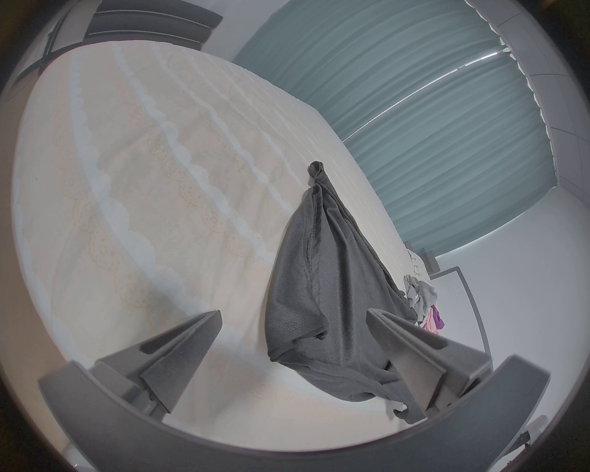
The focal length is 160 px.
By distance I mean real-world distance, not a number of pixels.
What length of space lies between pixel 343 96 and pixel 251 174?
1.62 meters

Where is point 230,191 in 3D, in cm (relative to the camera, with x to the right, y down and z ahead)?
(-6.2, -4.3, 14.5)

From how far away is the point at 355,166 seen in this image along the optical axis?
960 mm

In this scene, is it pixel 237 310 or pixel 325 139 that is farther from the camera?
pixel 325 139

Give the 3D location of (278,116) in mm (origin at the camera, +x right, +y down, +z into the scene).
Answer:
(-39, -290, 330)

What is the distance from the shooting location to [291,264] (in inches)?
6.04

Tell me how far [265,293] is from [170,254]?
3.10 inches

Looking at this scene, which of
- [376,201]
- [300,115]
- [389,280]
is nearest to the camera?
[389,280]

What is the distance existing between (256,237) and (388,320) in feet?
0.40

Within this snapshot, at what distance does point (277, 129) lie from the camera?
0.945 feet

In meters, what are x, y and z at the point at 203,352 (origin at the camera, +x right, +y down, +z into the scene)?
(-0.049, 0.063, 0.066)

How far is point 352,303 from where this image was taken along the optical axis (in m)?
0.19

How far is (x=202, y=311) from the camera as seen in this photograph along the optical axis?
89mm

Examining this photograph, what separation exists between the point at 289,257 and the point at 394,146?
1.63 metres

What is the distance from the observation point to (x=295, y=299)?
5.01 inches

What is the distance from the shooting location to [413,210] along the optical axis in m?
1.42

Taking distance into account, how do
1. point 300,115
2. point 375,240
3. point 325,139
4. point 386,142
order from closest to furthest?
point 375,240, point 300,115, point 325,139, point 386,142

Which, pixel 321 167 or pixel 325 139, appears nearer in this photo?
pixel 321 167

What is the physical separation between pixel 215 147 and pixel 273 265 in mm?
142

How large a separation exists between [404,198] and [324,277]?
5.521 ft

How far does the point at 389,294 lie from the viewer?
315 millimetres

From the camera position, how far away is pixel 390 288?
346 millimetres

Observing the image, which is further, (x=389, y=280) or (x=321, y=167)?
(x=389, y=280)
